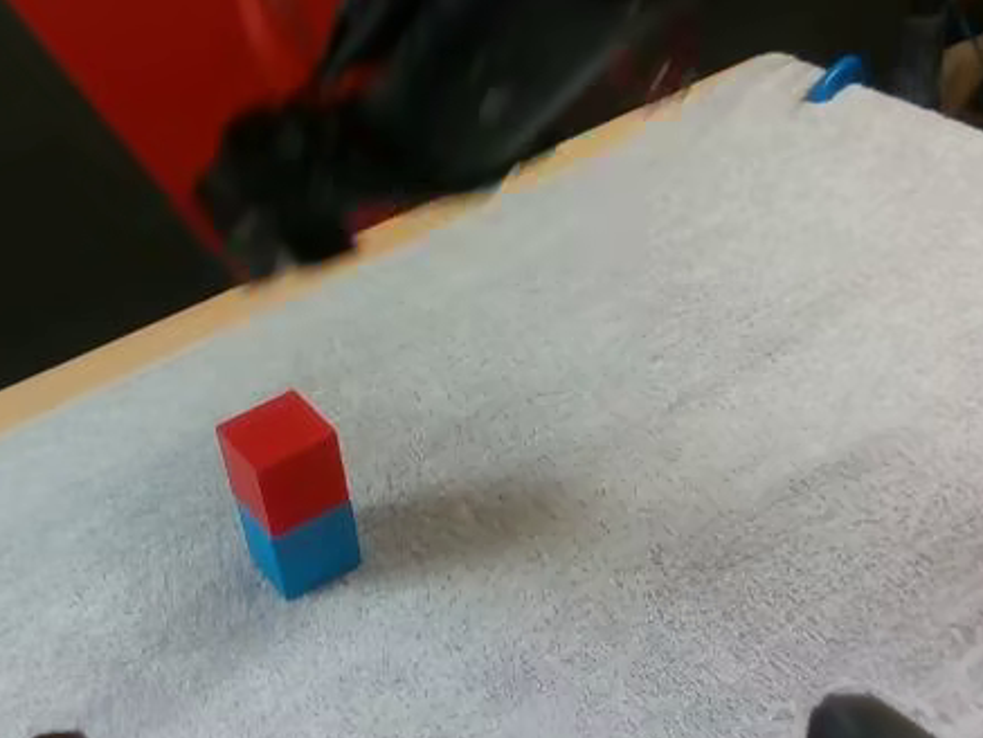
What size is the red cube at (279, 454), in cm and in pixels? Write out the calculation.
Actual size ~ 5.4 cm
Opposite edges: (256, 406), (311, 517)
Size in pixels = sqrt((311 - 256)**2 + (517 - 406)**2) = 124 px
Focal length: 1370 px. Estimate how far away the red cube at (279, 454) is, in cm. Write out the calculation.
Depth = focal length * actual size / size in pixels = 1370 * 5.4 / 124 = 59.7 cm
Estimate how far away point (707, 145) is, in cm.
88.1
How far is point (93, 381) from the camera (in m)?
0.773
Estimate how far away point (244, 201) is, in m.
0.402
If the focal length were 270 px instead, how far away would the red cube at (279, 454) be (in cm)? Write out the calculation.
Depth = focal length * actual size / size in pixels = 270 * 5.4 / 124 = 11.8 cm
